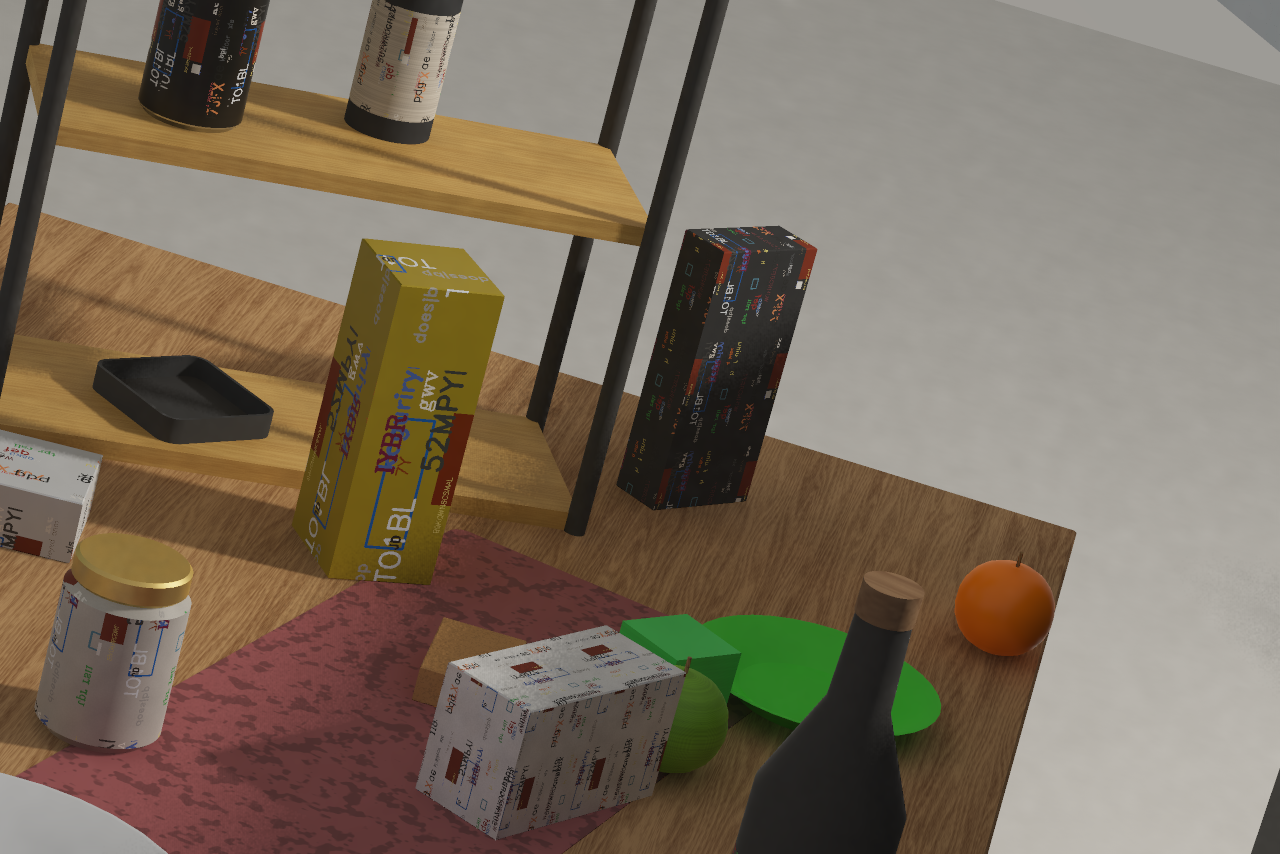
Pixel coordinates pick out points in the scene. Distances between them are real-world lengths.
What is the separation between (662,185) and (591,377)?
217.4cm

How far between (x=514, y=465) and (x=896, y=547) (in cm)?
27.1

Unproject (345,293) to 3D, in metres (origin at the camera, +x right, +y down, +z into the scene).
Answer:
(-0.330, -0.150, 5.036)

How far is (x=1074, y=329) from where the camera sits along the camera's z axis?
18.320 ft

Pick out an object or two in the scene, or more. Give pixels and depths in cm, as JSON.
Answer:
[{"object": "jar", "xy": [115, 643], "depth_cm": 240.7}, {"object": "tray", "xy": [182, 399], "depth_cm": 290.2}]

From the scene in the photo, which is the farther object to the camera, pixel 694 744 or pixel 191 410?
pixel 191 410

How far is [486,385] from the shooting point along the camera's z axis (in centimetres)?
311.1

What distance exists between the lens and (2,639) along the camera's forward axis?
2.539 m

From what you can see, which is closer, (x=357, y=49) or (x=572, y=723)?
(x=572, y=723)

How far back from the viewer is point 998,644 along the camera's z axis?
2.867 meters

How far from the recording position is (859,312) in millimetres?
5433

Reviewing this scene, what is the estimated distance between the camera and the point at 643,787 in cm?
255.1

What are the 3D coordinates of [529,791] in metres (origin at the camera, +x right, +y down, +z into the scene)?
(-0.061, 0.200, 2.464)

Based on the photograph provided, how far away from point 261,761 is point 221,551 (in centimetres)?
28.0

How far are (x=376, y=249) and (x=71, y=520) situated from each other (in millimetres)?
248

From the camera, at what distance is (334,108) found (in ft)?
9.501

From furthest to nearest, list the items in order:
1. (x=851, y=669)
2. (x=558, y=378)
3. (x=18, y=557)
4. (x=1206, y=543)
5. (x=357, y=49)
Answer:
1. (x=357, y=49)
2. (x=1206, y=543)
3. (x=558, y=378)
4. (x=18, y=557)
5. (x=851, y=669)

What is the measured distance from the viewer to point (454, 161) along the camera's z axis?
9.372 ft
